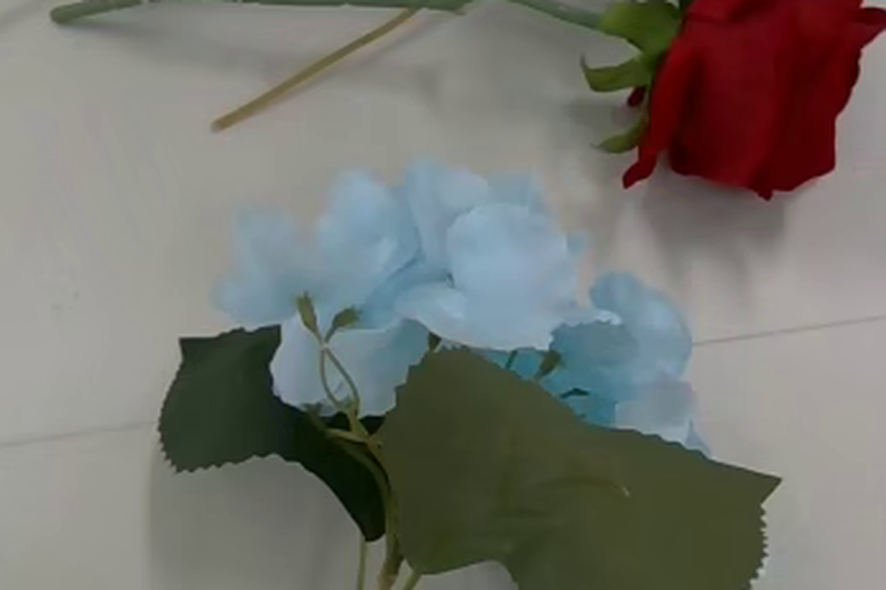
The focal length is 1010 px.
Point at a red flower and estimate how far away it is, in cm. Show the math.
Pixel: (762, 77)
Endpoints: (674, 43), (841, 106)
Apparent span = √((841 − 674)² + (106 − 43)²) = 178 px
Physical span ≈ 5.4 cm
Depth = focal length × physical span / apparent span = 1010 × 5.4 / 178 = 30.6 cm
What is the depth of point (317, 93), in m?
0.372
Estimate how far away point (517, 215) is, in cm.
23.0
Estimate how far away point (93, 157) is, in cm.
37.0
